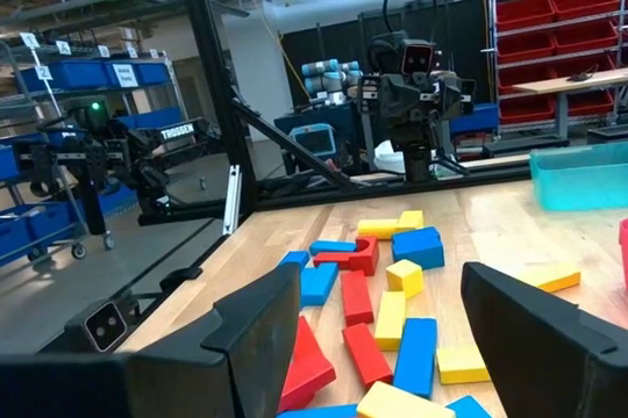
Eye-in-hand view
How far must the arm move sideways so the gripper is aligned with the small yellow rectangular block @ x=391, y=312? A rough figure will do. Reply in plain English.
Measured sideways from the fingers, the position of the small yellow rectangular block @ x=391, y=312 is 3 centimetres to the right.
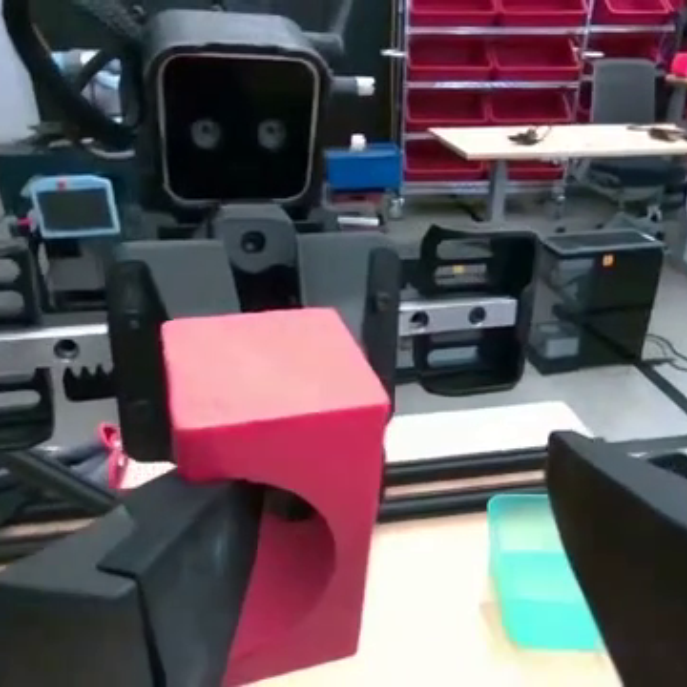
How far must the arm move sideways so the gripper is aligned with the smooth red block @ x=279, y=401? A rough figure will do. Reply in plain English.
Measured sideways from the fingers, the position of the smooth red block @ x=279, y=401 is 2 centimetres to the left.
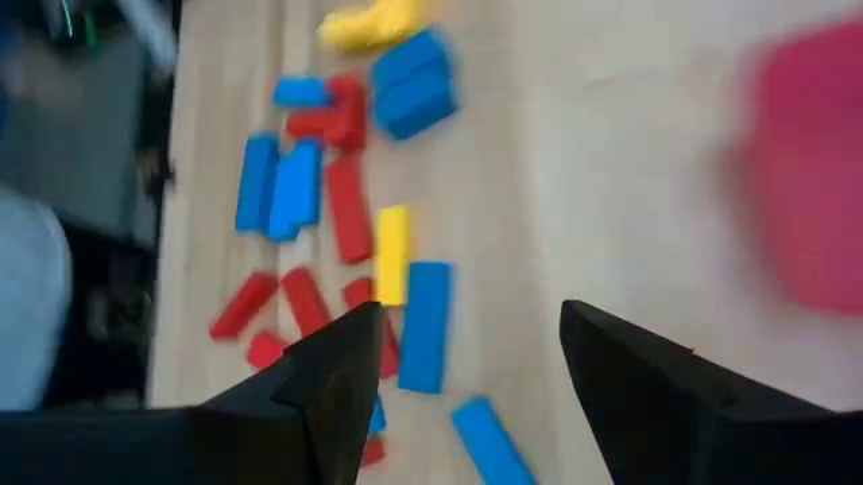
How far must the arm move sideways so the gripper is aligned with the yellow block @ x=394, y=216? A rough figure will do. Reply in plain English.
Measured sideways from the fingers, the position of the yellow block @ x=394, y=216 is 4 centimetres to the left.
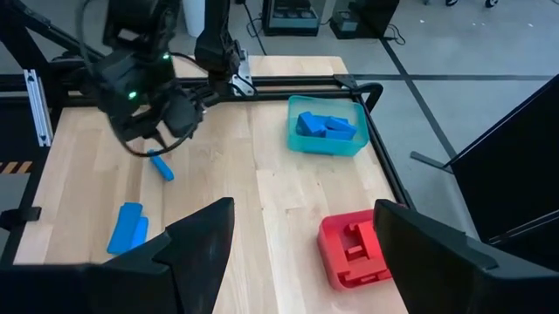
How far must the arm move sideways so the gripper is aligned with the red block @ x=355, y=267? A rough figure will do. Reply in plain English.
Measured sideways from the fingers, the position of the red block @ x=355, y=267 is 12 centimetres to the right.
